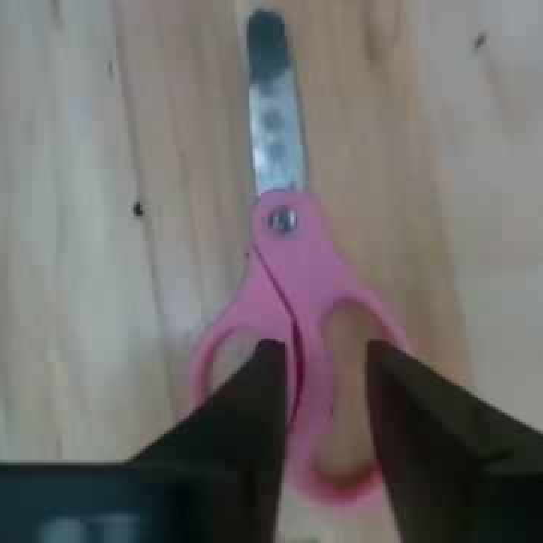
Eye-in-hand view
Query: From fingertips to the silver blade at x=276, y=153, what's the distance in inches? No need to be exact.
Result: 2 inches.
